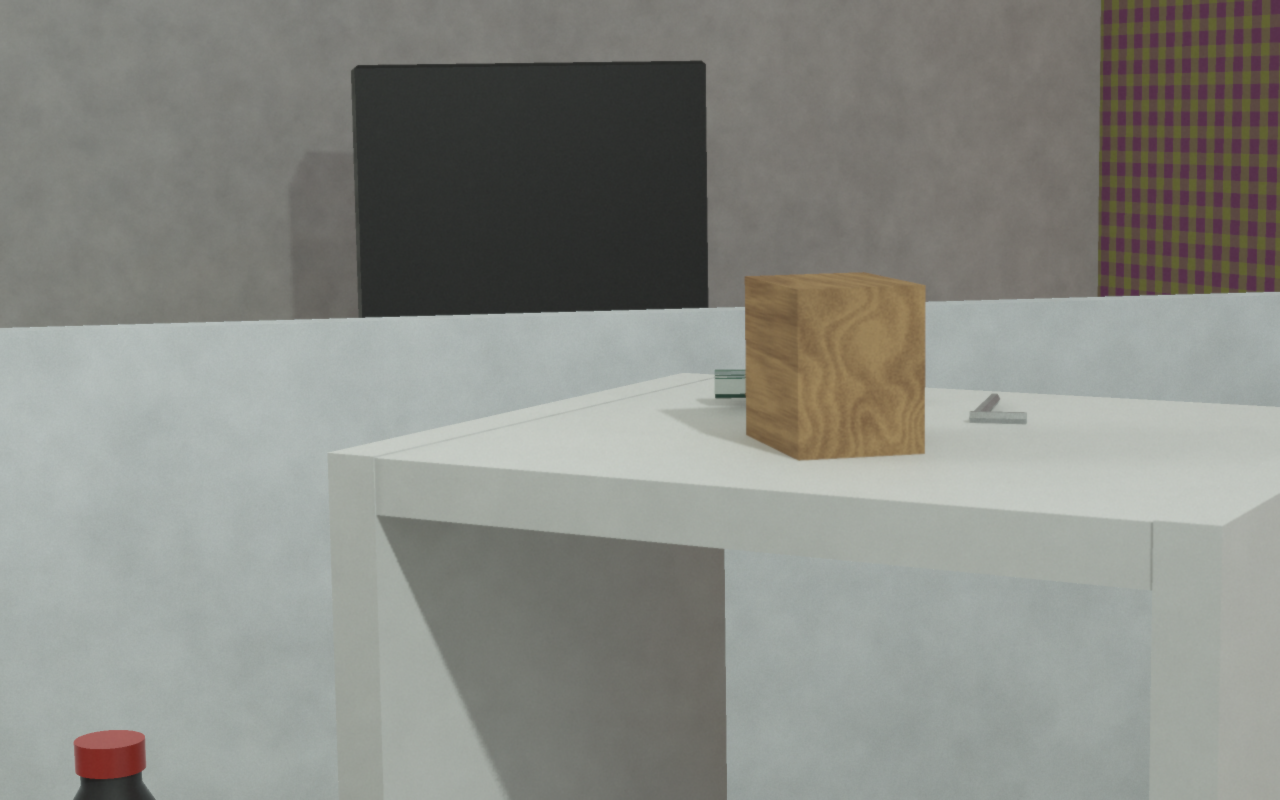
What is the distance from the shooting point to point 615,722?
80.9 cm

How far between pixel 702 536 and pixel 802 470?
39 mm

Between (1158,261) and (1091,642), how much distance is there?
8.546 feet

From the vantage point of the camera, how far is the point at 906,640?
125.7cm

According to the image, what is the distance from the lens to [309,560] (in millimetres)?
1204

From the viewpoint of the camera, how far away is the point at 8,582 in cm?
118.2

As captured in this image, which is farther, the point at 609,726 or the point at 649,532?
the point at 609,726

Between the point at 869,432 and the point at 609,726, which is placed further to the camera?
the point at 609,726

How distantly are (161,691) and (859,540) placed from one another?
2.243 feet

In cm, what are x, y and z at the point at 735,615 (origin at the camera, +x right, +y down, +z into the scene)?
(5.2, 11.6, 124.1)

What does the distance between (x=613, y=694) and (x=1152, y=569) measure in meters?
0.287

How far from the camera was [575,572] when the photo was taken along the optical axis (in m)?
0.780

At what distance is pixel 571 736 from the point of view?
0.784m

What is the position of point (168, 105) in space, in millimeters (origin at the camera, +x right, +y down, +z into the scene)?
(-664, -415, 3239)

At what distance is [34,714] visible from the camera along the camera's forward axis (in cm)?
119.3

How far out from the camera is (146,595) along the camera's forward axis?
119.4cm

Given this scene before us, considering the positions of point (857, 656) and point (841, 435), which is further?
point (857, 656)
